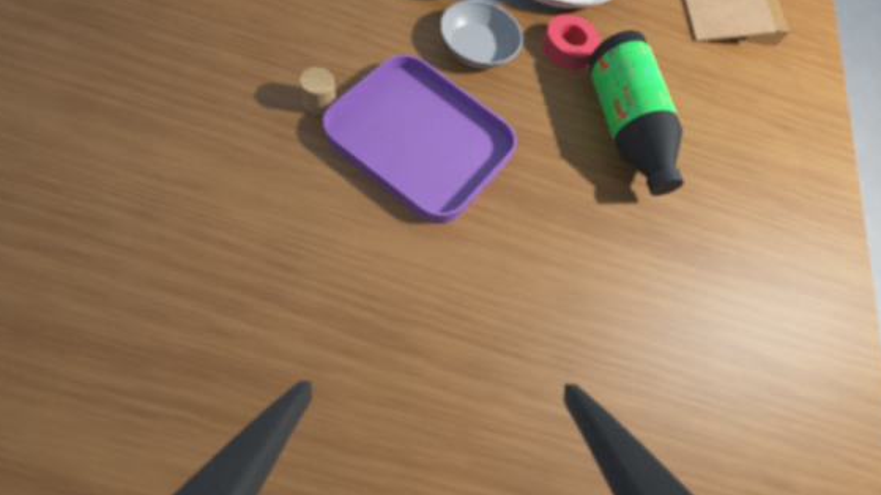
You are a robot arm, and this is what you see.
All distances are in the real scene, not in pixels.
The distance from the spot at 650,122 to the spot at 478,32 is 8.3 inches.
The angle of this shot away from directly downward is 26°.
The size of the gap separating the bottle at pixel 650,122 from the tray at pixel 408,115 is 4.0 inches.
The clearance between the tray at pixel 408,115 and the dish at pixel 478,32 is 1.2 inches.
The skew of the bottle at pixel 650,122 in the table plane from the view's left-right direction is 81°.
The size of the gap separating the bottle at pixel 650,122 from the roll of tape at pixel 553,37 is 0.3 inches.
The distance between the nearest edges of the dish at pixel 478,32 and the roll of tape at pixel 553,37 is 1.3 inches.
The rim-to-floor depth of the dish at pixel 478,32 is 0.7 inches.
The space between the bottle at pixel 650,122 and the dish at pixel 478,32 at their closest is 2.9 inches.
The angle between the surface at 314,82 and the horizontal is 1°.
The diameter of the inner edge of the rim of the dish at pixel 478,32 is 3.3 inches.
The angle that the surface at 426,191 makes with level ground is 0°.
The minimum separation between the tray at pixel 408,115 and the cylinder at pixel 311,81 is 0.2 inches.
